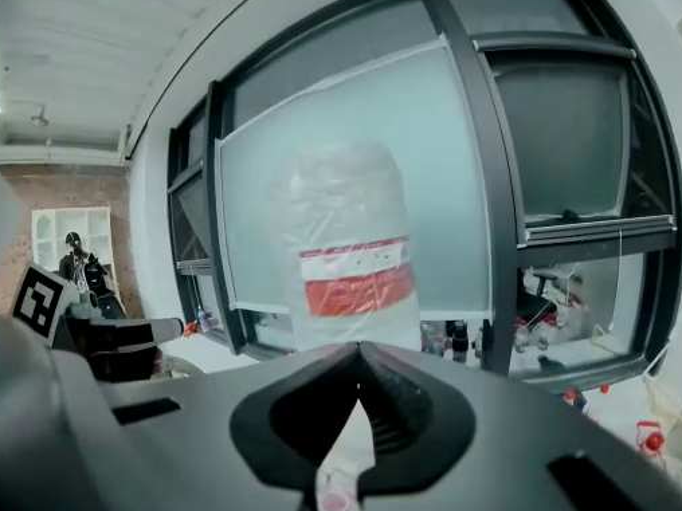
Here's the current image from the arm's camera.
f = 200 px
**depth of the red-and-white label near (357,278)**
About 27.4 cm.

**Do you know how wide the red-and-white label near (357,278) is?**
About 9.7 cm.

